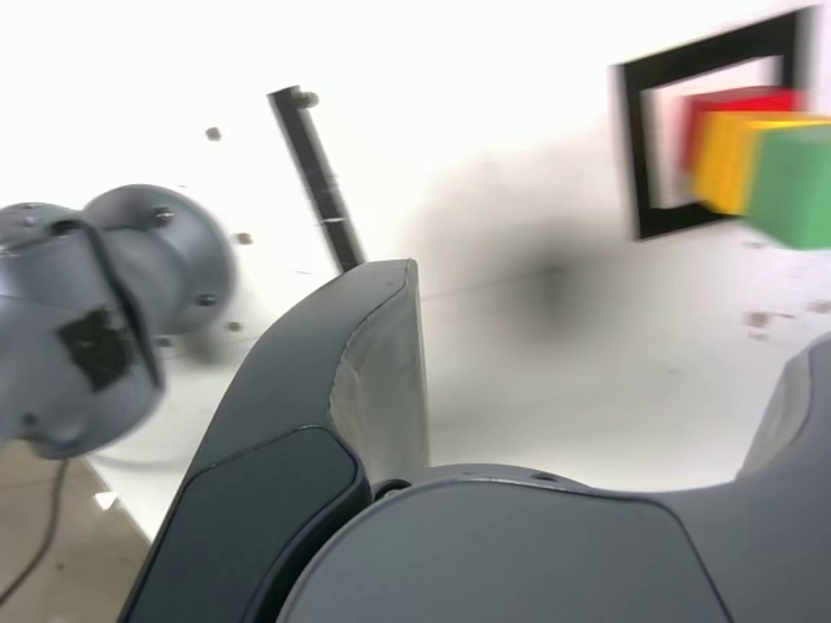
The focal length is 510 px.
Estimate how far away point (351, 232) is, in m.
0.33
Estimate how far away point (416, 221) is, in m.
0.32
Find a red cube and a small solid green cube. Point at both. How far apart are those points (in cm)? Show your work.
Red cube: pixel (751, 97), depth ≈ 24.6 cm
Small solid green cube: pixel (788, 208), depth ≈ 20.1 cm
Gap across the image ≈ 6.6 cm
Depth gap = 24.6 − 20.1 = 4.5 cm
Distance = √(gap across the image² + depth gap²) = √(6.6² + 4.5²) = 8.0 cm
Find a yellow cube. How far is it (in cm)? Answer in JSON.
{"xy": [725, 162], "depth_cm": 24.2}
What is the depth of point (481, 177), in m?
0.31
